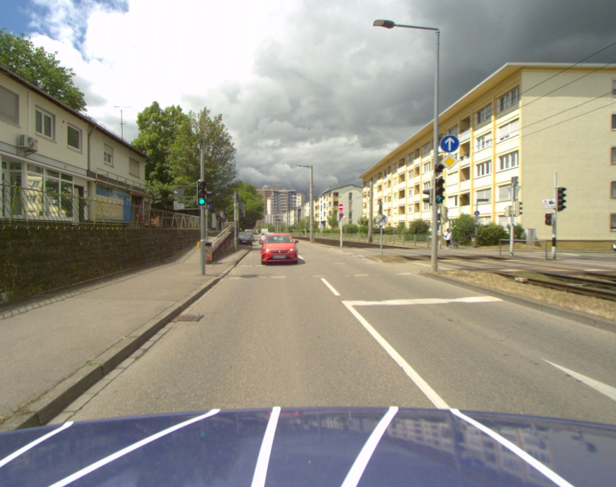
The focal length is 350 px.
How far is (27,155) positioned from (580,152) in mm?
37040

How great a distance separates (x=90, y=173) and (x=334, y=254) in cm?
1634

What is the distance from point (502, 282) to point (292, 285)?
637cm

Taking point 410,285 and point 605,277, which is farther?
point 605,277

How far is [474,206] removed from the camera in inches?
1439

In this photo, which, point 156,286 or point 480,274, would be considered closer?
point 156,286

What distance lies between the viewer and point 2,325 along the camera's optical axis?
529cm

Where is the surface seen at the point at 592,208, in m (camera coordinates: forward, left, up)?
(29.39, -22.11, 2.75)

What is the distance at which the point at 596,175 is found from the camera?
96.1ft

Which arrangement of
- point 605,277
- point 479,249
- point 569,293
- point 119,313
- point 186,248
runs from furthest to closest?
point 479,249 > point 186,248 > point 605,277 > point 569,293 > point 119,313

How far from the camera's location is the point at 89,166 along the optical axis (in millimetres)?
19434

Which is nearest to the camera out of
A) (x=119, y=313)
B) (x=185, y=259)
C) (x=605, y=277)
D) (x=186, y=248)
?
(x=119, y=313)

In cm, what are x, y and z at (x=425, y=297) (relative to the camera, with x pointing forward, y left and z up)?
(866, -275, -129)

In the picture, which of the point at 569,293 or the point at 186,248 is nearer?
the point at 569,293

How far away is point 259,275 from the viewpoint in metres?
13.2

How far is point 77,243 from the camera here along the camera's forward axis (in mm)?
9145

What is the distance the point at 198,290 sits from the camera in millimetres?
9191

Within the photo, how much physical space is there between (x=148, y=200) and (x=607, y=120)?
37.9m

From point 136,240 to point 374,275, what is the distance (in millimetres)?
9357

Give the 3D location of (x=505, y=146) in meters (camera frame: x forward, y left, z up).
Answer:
(31.46, -16.84, 8.43)

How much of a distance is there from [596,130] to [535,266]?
21203 millimetres

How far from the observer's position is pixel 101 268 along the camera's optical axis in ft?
33.3

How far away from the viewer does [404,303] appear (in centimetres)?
815
